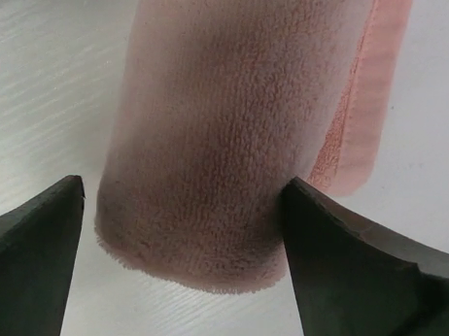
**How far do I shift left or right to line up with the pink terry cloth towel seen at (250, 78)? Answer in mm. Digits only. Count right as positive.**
21

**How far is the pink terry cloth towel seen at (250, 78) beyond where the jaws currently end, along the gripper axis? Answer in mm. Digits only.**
9

